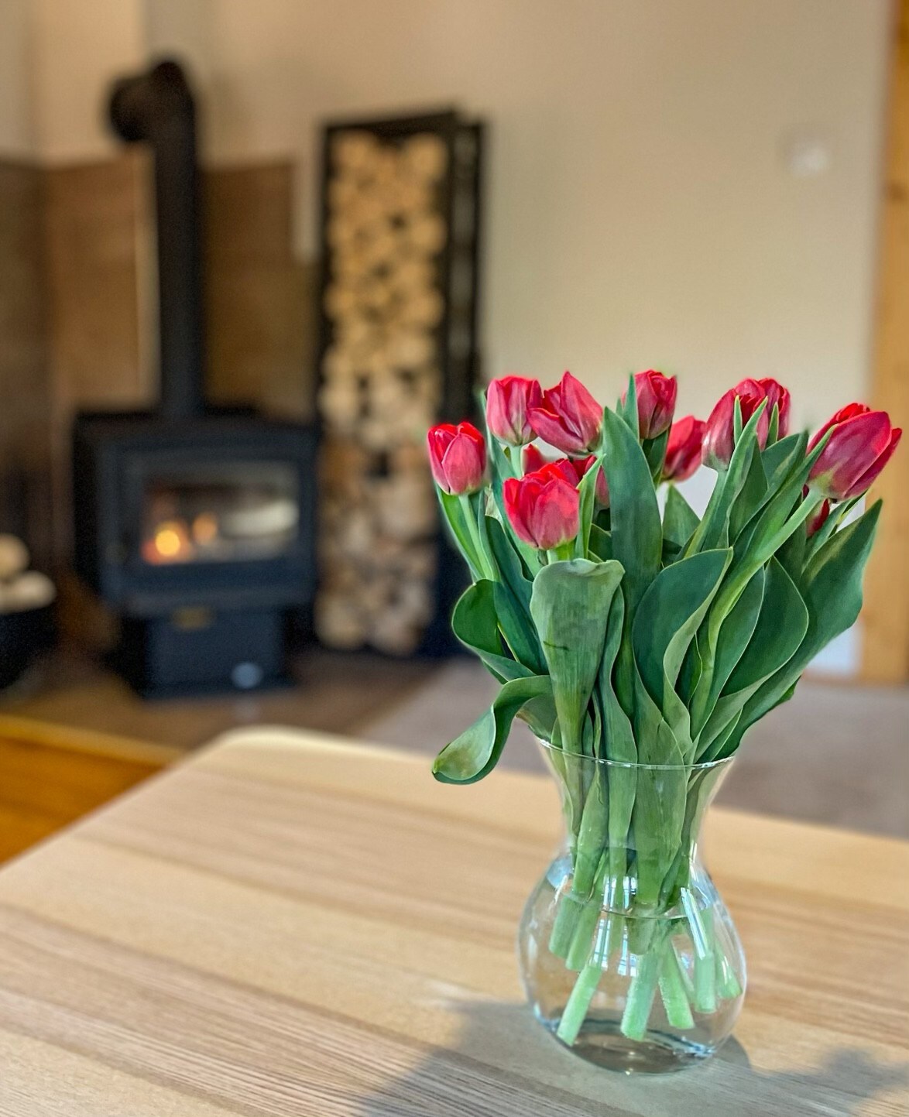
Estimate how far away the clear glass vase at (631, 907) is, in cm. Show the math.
Edges: (631, 764), (631, 1073)
Physical size ~ 19.6 cm
Size in the image = 1073 - 764 = 309 px
Focal length ~ 1080 px
Depth = focal length * physical size / size in the image = 1080 * 19.6 / 309 = 68.5 cm
